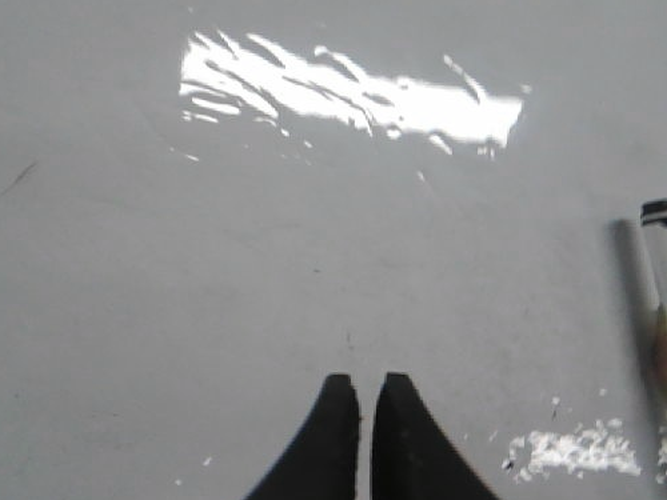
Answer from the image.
The image puts the spot at (x=344, y=160) at a depth of 248 mm.
The image puts the spot at (x=118, y=74) at a depth of 226 mm.
The image puts the spot at (x=342, y=256) at a depth of 244 mm.
The image puts the spot at (x=80, y=308) at a depth of 216 mm.
The image puts the spot at (x=214, y=258) at a depth of 230 mm.
The image puts the spot at (x=148, y=91) at a depth of 229 mm.
The segment joining the spot at (x=342, y=256) and the spot at (x=80, y=308) has a length of 89 mm.
The depth of the spot at (x=395, y=431) is 92 mm.
